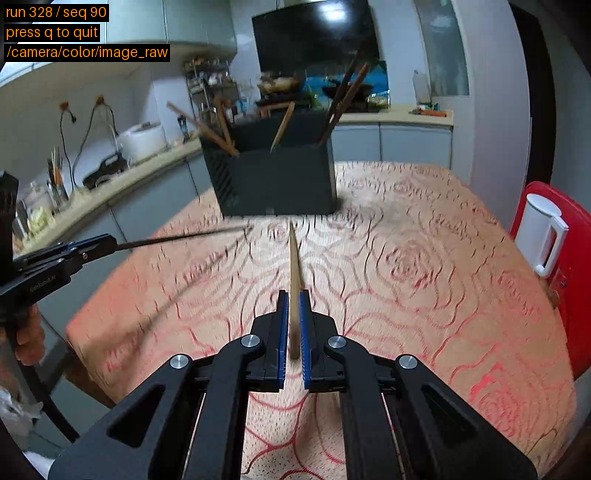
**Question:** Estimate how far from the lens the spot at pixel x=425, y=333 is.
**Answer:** About 0.162m

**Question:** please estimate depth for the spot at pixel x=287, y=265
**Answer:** About 0.272m

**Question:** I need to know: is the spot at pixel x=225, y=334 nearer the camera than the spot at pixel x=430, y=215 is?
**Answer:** Yes

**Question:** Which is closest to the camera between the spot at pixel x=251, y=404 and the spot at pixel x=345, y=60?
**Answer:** The spot at pixel x=251, y=404

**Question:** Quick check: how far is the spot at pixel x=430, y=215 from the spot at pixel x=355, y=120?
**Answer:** About 0.871m

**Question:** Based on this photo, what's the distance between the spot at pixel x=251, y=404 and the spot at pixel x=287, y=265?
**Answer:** About 0.166m

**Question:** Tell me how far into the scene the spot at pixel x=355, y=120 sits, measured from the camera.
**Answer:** About 0.976m

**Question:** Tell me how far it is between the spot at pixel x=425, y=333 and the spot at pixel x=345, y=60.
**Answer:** About 1.598m

